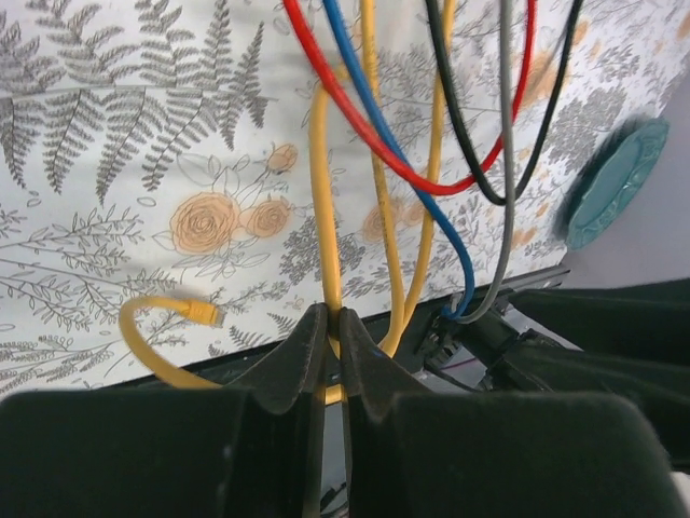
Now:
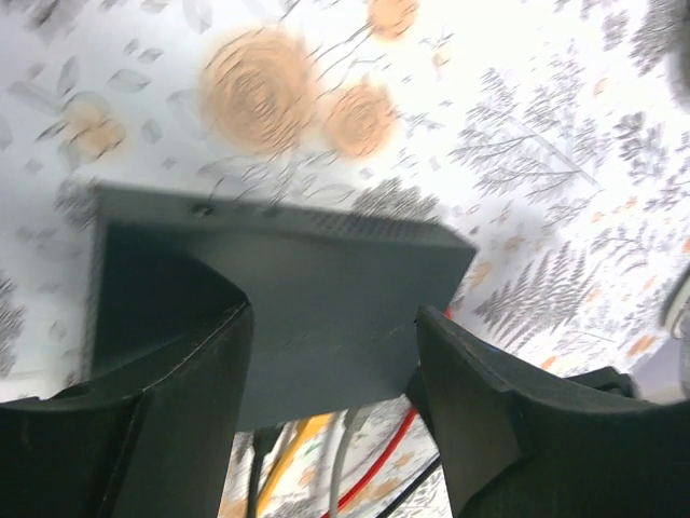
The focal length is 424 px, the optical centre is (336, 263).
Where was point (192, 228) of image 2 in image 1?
moved
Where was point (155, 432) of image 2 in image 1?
on the gripper
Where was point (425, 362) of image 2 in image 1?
on the gripper
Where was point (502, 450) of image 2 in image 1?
on the gripper
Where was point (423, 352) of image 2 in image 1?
on the gripper
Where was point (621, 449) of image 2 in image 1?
on the gripper
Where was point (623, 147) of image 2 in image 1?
out of view
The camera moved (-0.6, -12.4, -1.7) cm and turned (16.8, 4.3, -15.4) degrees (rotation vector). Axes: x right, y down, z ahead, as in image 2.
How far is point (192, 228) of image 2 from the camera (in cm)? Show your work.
Same point in image 1: it moved, so can't triangulate
Depth ~ 12.2 cm
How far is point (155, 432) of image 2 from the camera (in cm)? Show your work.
Same point in image 1: it moves with the camera, so can't triangulate
Depth ~ 7.2 cm
